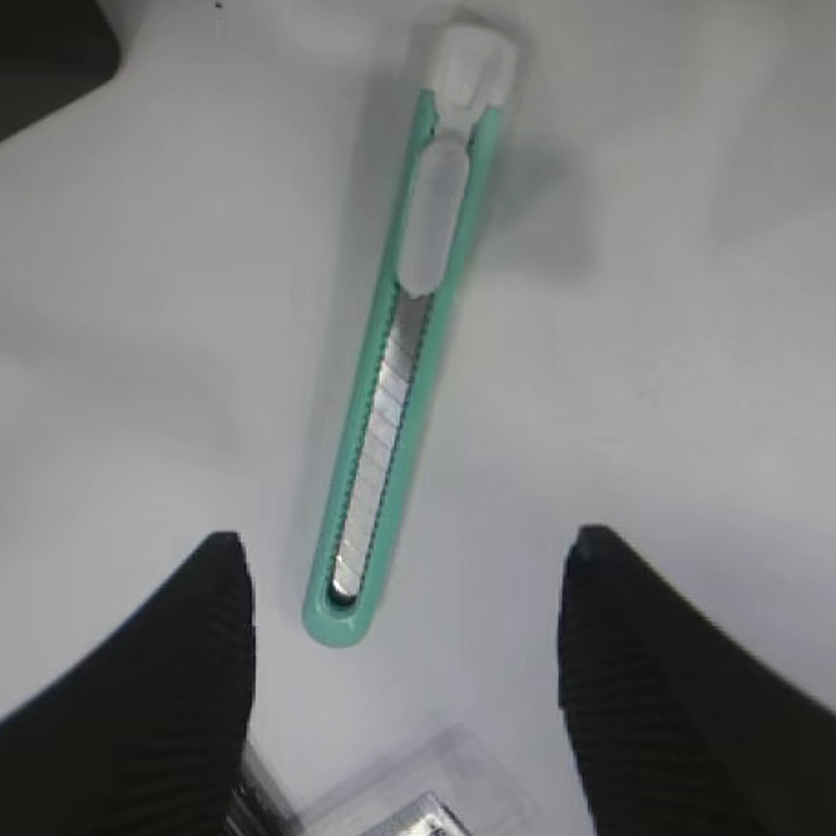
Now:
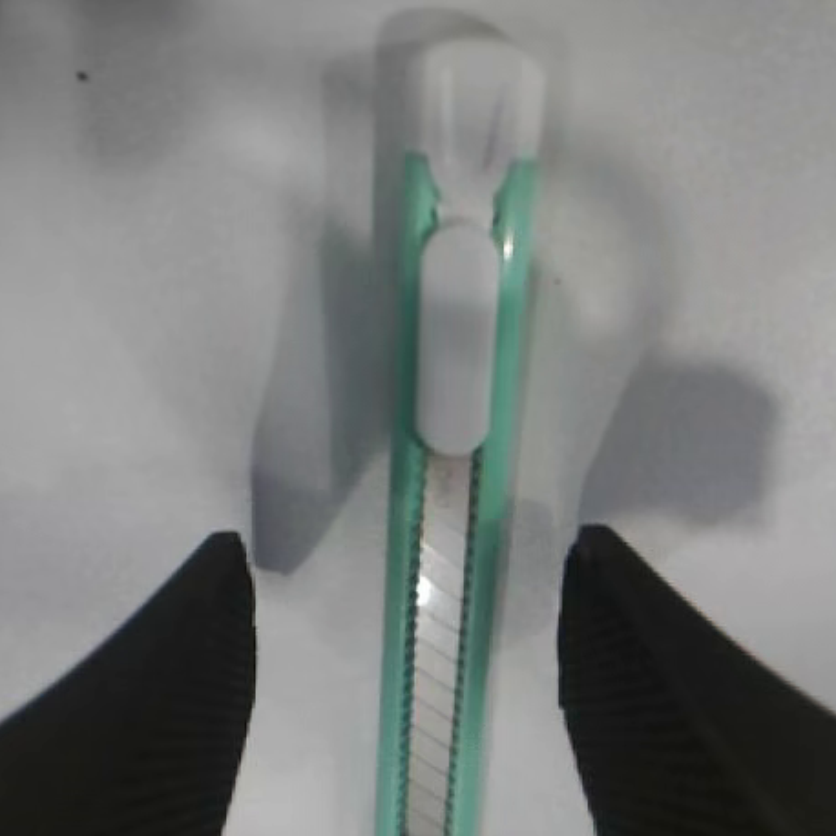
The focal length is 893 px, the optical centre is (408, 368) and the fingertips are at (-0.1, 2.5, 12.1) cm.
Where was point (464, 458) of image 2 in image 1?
[422, 299]
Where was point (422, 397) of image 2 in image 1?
[402, 247]
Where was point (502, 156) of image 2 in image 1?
[482, 100]
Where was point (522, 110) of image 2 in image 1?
[499, 74]
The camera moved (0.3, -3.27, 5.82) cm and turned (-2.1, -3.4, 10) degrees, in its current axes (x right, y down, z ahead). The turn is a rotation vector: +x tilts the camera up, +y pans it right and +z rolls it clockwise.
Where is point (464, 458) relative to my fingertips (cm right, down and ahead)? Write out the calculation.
Match in image 1: (422, 299)
Lens distortion: small
With the camera's turn undone = (422, 299) rotated by (2.1, 3.4, -10) degrees = (460, 260)
Shift in y = 260 − 458 = -198 px
Pixels from centre = 260 − 368 = -108 px
Depth = (focal length × move down − pixels from centre × move ahead) ÷ shift = (893 × (-3.27) − (-108) × 5.82) ÷ (-198) = (-2920.11 − (-628.56)) ÷ (-198) = -2291.55 ÷ (-198) = 11.6 cm
Right of the camera = (x − centre x) × depth ÷ focal length = (464 − 408) × 11.6 ÷ 893 = 0.7 cm
Down from the camera = (y − centre y) × depth ÷ focal length = (458 − 368) × 11.6 ÷ 893 = 1.2 cm
From the fingertips = (right, down, depth) − fingertips = (0.7, 1.2, 11.6) − (-0.1, 2.5, 12.1) = (0.8, -1.3, -0.5) cm
Between the fingers? maybe
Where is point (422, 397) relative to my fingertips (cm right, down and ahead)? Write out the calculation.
Match in image 1: (402, 247)
Lens distortion: small
With the camera's turn undone = (402, 247) rotated by (2.1, 3.4, -10) degrees = (431, 212)
Shift in y = 212 − 397 = -185 px
Pixels from centre = 212 − 368 = -156 px
Depth = (focal length × move down − pixels from centre × move ahead) ÷ shift = (893 × (-3.27) − (-156) × 5.82) ÷ (-185) = (-2920.11 − (-907.92)) ÷ (-185) = -2012.19 ÷ (-185) = 10.9 cm
Right of the camera = (x − centre x) × depth ÷ focal length = (422 − 408) × 10.9 ÷ 893 = 0.2 cm
Down from the camera = (y − centre y) × depth ÷ focal length = (397 − 368) × 10.9 ÷ 893 = 0.4 cm
From the fingertips = (right, down, depth) − fingertips = (0.2, 0.4, 10.9) − (-0.1, 2.5, 12.1) = (0.3, -2.1, -1.2) cm
Between the fingers? no
